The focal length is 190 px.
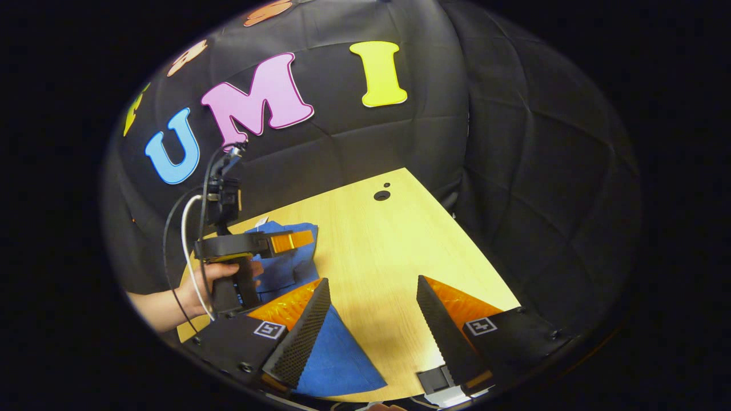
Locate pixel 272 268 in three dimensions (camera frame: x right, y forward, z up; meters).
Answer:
(-0.243, 0.394, -0.165)

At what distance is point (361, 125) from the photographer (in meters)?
0.529

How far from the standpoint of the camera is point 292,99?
1.329 ft

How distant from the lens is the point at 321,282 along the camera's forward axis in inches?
5.36

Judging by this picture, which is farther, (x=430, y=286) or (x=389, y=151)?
(x=389, y=151)

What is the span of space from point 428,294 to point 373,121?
1.886 feet

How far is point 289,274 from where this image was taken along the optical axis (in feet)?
1.227

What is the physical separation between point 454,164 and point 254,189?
2.747 feet

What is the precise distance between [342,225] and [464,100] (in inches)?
26.55

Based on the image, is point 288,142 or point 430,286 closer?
point 430,286

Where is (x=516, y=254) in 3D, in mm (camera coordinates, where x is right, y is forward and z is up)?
(637, 564, -209)

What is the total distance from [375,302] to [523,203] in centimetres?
62.9

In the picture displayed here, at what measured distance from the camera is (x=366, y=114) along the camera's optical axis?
1.649ft

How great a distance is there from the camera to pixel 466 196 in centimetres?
79.4

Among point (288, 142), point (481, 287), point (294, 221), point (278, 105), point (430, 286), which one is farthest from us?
point (294, 221)

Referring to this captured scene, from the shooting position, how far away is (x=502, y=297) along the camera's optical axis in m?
0.223

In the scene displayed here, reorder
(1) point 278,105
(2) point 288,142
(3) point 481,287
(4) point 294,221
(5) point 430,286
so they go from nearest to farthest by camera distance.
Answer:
(5) point 430,286 < (3) point 481,287 < (1) point 278,105 < (2) point 288,142 < (4) point 294,221

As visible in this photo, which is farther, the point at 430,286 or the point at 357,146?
the point at 357,146

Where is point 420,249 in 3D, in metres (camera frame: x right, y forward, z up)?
(0.114, 0.374, -0.093)

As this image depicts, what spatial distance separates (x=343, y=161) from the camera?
2.021 ft

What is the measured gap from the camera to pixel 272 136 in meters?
0.478

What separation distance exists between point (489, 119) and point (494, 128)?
0.041m

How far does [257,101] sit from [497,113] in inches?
30.43
